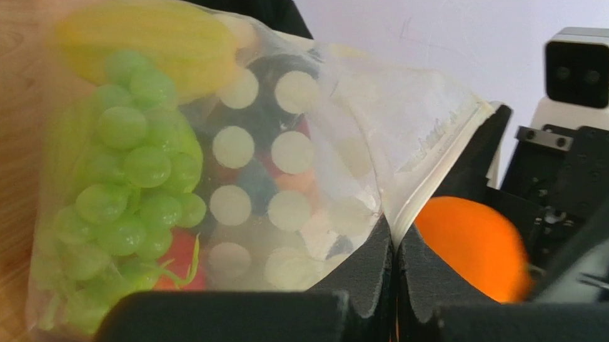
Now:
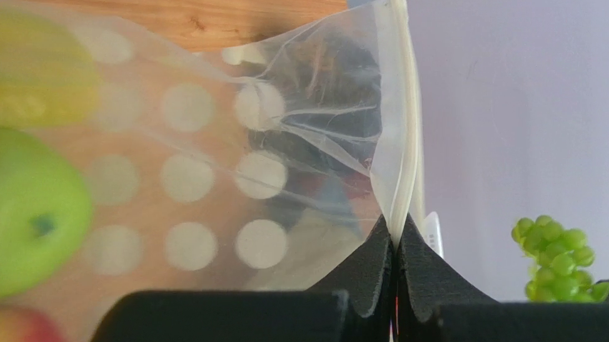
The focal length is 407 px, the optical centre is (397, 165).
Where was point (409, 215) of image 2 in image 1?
moved
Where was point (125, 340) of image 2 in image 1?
on the gripper
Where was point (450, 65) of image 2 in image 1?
[381, 22]
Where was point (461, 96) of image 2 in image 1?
[394, 57]
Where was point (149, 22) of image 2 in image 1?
out of view
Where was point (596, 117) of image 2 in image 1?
[532, 80]
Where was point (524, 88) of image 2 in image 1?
[461, 49]
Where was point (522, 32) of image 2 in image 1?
out of view
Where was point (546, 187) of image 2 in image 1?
hidden
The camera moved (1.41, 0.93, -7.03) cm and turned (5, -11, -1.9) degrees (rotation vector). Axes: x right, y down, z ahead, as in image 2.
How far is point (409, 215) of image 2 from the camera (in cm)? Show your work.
Same point in image 1: it moved, so can't triangulate
Estimated depth ~ 13.6 cm
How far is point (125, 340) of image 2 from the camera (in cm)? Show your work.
Same point in image 1: it moves with the camera, so can't triangulate
Estimated depth ~ 3.1 cm
